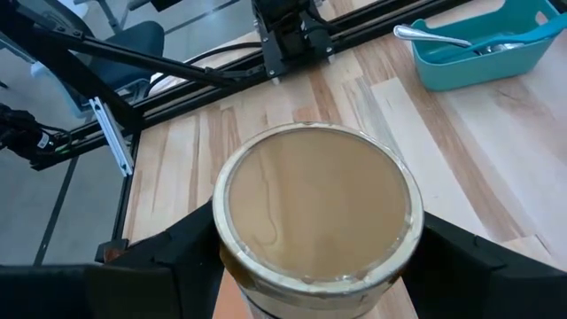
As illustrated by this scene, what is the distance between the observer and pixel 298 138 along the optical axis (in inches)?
3.92

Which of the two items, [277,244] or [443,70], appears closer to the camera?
[277,244]

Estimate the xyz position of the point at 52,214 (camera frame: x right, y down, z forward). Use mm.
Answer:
(-1544, 361, 1898)

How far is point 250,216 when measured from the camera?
0.081m

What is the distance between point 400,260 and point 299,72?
49.4cm

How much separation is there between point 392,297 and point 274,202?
275 mm

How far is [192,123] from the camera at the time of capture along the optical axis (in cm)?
55.8

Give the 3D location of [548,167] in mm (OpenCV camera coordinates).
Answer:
(287, 8, 308)

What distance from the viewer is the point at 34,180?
2.186m

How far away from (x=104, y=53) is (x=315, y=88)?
34.8 cm

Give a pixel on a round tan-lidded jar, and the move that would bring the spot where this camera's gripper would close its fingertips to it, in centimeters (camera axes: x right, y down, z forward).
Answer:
(315, 217), offset (-0.2, -0.2, -2.8)

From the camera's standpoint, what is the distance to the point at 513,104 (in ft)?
1.174

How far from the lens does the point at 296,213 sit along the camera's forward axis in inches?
3.26

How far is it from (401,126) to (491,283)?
368 millimetres

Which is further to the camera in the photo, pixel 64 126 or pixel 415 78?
pixel 64 126

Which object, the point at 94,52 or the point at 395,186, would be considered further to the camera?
the point at 94,52

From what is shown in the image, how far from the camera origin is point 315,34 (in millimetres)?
520

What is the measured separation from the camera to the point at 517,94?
0.363 meters
